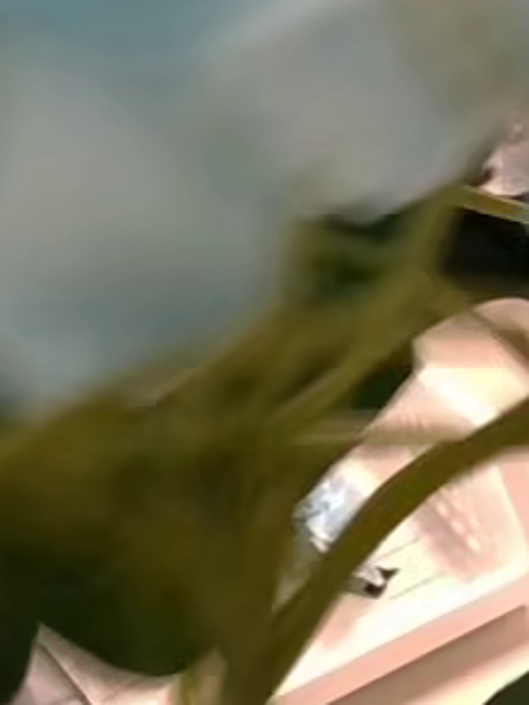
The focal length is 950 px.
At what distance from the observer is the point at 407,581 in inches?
24.79

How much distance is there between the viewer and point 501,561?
23.08 inches

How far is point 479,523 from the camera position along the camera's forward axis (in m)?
0.61

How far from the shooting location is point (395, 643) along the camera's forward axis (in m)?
0.54
